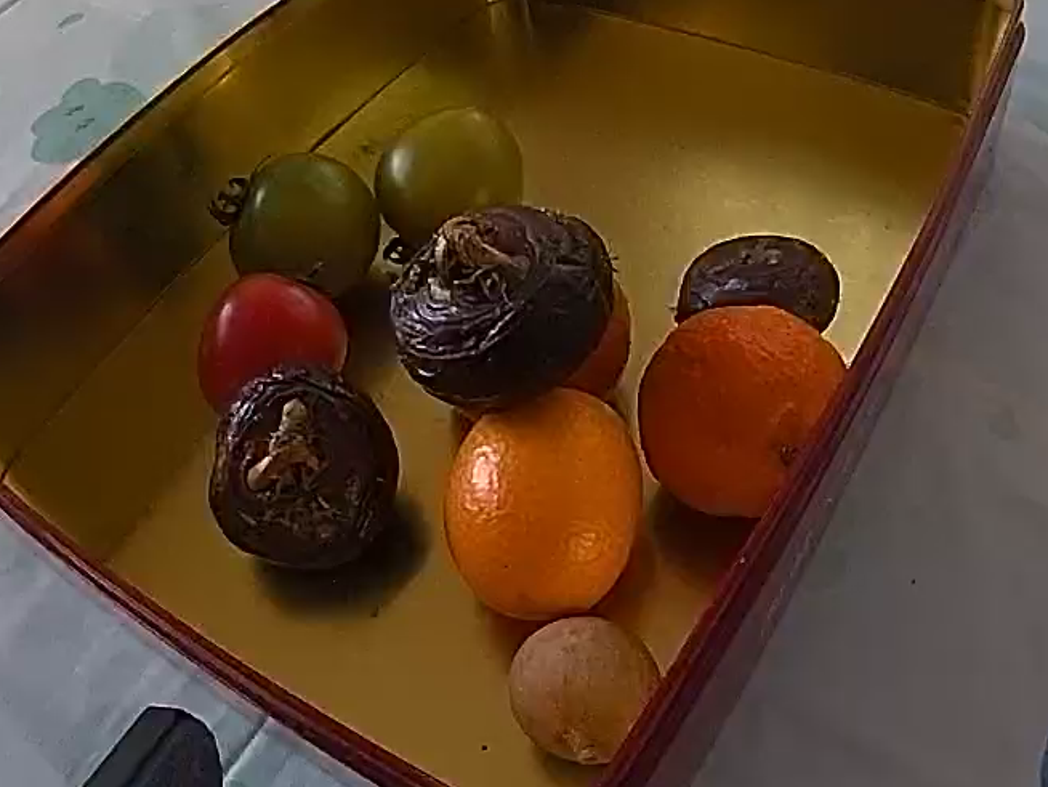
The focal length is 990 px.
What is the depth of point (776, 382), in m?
0.17
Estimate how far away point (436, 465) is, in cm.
20.4
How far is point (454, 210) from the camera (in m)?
0.22
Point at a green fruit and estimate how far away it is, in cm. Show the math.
Location: (457, 162)
Endpoints: (381, 197), (515, 140)
Apparent size = √((515 - 381)² + (197 - 140)²) = 146 px
Physical size ≈ 3.4 cm
Depth = focal length × physical size / apparent size = 990 × 3.4 / 146 = 23.1 cm
